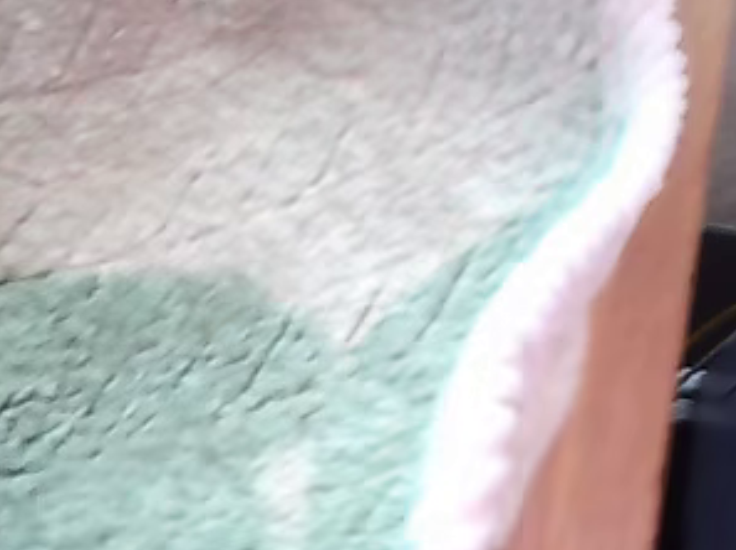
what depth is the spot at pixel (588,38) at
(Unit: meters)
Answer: Looks like 0.234 m.
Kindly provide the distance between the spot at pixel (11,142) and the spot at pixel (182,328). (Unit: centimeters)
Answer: My estimate is 5.1 cm.
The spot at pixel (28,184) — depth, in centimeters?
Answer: Somewhere near 23.0 cm.
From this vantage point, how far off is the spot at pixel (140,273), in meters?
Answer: 0.227 m from the camera.
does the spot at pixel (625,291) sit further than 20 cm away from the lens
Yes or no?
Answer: yes
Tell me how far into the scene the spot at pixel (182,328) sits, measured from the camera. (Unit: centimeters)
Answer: I'd say 22.3 cm.
